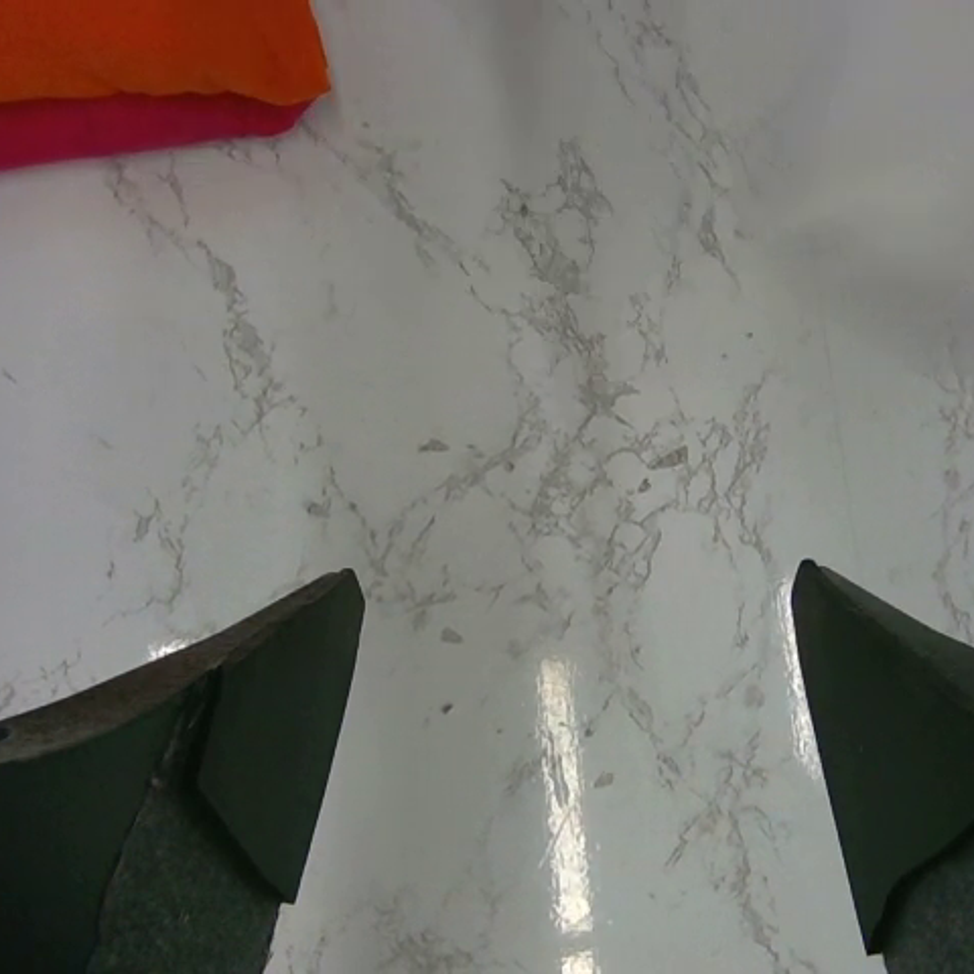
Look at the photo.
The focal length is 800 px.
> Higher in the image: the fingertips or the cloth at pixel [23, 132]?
the cloth at pixel [23, 132]
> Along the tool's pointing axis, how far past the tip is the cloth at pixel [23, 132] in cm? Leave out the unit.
24.4
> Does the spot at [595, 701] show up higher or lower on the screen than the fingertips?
lower
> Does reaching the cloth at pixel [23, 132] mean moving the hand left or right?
left
